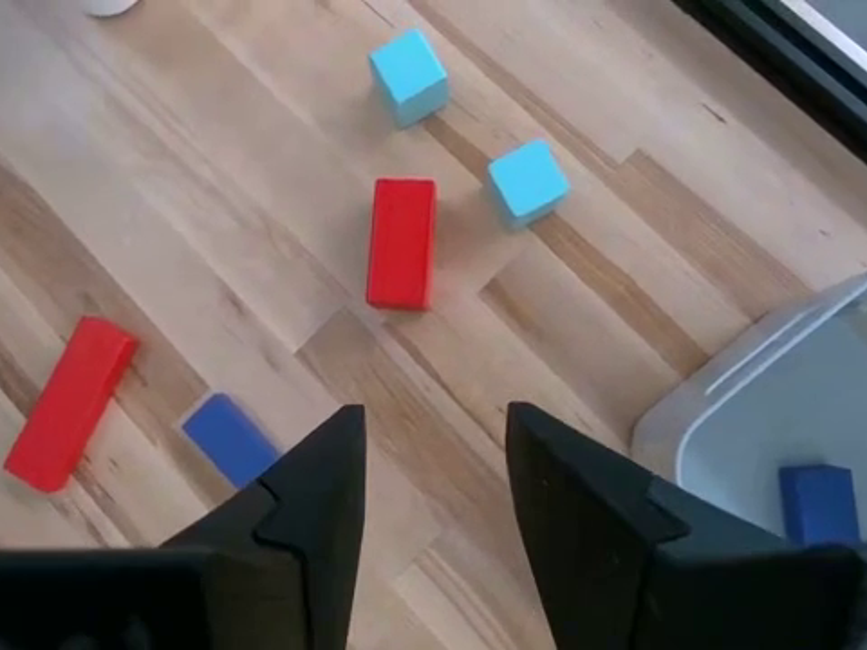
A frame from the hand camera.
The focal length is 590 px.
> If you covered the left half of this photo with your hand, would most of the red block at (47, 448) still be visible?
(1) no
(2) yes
(1) no
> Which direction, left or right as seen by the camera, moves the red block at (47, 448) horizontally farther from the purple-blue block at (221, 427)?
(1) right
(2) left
(2) left
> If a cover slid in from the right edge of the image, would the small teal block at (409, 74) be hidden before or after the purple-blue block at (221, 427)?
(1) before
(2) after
(1) before
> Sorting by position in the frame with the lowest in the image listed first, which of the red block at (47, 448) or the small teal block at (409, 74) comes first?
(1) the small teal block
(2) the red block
(2) the red block
